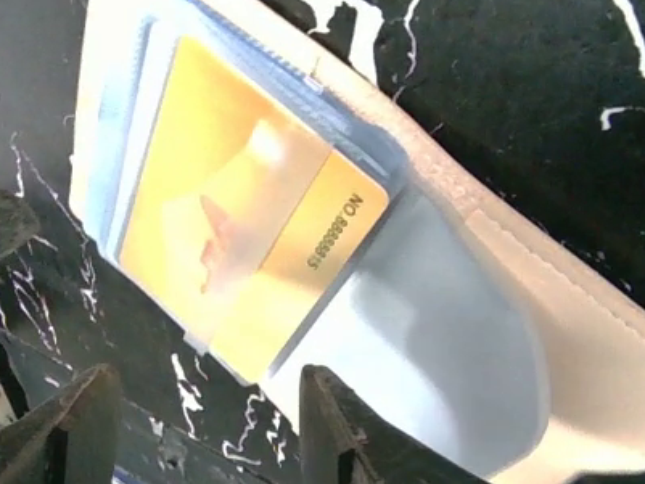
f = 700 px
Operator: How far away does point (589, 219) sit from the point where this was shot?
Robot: Looking through the camera, point (589, 219) is about 13.0 cm away.
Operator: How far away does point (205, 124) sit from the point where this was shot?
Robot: Looking through the camera, point (205, 124) is about 15.4 cm away.
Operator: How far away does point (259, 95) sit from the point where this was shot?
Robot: Looking through the camera, point (259, 95) is about 14.1 cm away.
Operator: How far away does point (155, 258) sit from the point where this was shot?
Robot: Looking through the camera, point (155, 258) is about 19.1 cm away.
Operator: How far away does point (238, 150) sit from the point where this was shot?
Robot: Looking through the camera, point (238, 150) is about 15.2 cm away.
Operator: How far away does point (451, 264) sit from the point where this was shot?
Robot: Looking through the camera, point (451, 264) is about 14.3 cm away.
